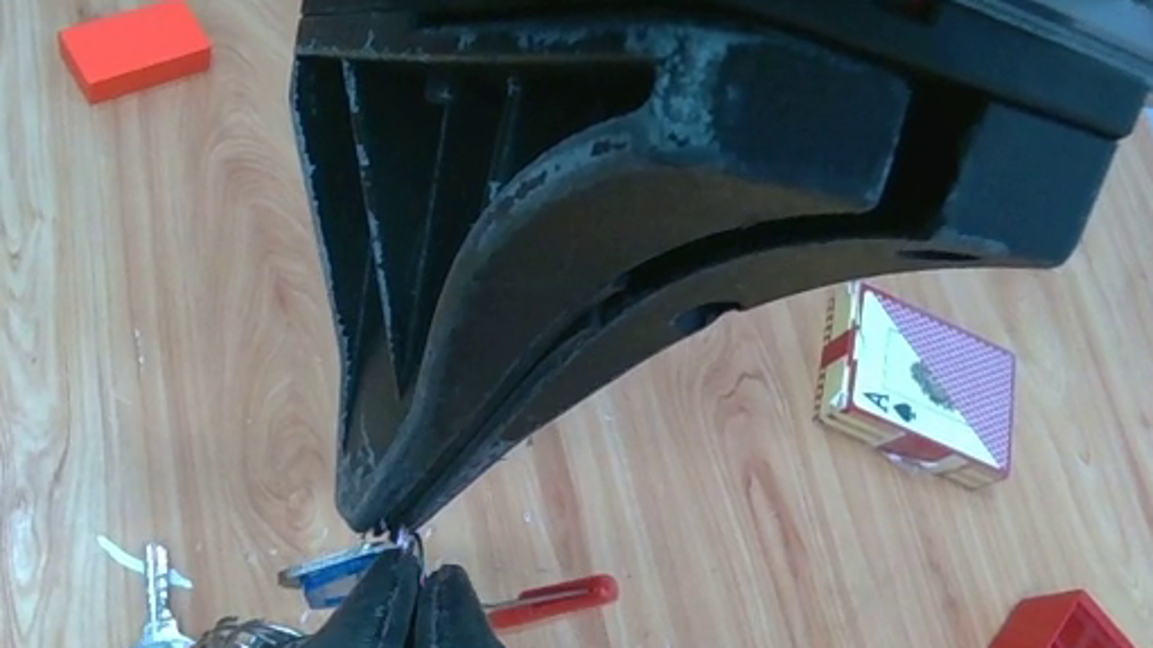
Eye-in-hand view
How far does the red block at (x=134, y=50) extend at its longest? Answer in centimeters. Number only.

5.1

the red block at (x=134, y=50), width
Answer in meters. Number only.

0.028

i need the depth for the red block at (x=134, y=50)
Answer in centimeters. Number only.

35.9

